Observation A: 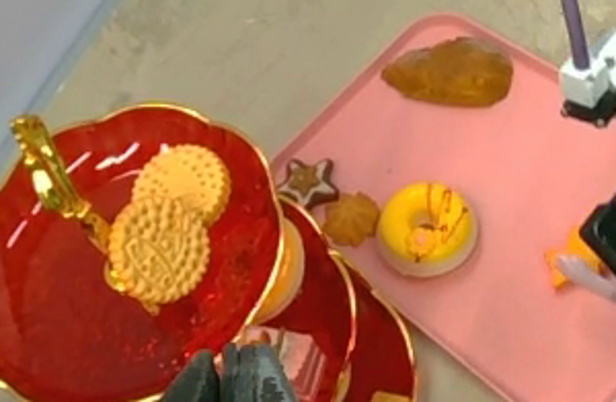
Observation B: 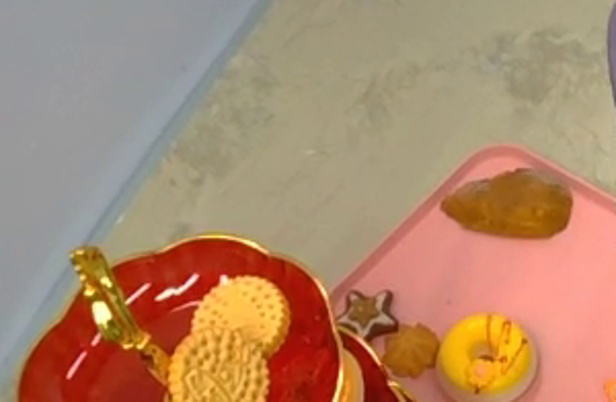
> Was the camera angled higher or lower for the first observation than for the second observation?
Lower.
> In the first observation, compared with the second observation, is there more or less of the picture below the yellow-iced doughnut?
More.
